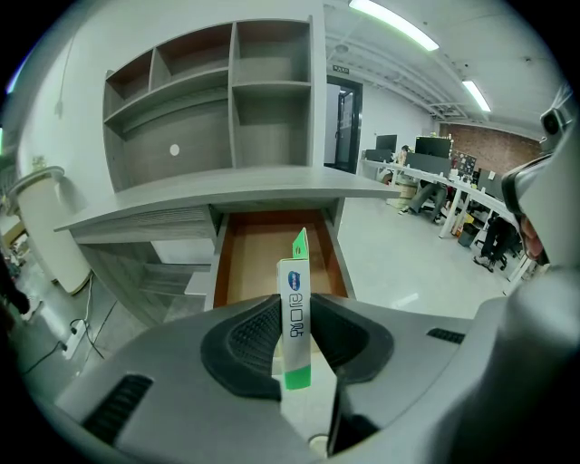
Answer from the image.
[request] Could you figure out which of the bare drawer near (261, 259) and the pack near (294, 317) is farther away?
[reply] That's the bare drawer.
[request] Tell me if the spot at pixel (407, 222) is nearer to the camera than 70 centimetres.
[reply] no
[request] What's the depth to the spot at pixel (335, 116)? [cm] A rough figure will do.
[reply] I'd estimate 316 centimetres.
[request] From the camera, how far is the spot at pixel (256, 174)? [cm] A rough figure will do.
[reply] Close to 27 centimetres.
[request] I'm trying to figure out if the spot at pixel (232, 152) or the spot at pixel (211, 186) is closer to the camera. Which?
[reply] The spot at pixel (211, 186), it seems.
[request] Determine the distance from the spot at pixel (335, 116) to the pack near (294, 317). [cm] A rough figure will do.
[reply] Approximately 468 centimetres.
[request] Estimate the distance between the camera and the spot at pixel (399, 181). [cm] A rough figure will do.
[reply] Somewhere near 216 centimetres.
